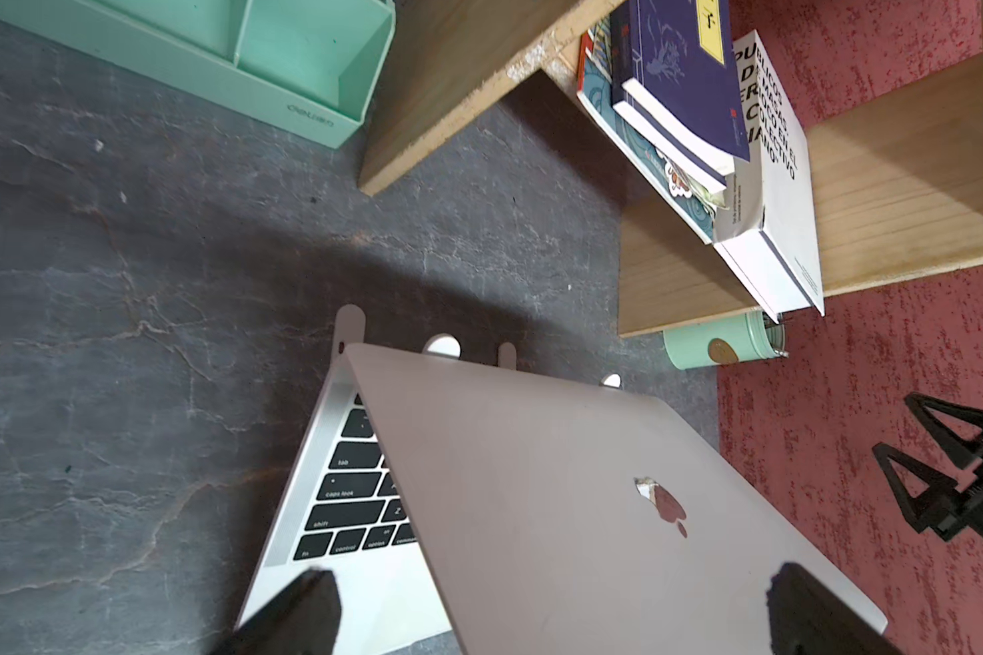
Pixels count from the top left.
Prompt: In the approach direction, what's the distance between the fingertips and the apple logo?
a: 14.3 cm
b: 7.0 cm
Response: a

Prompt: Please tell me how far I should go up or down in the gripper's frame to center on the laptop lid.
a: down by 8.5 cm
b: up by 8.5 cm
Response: a

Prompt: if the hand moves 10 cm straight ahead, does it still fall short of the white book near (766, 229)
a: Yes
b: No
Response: a

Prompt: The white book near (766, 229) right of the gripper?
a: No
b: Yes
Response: b

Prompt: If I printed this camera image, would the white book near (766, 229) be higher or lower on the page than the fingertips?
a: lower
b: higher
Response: b

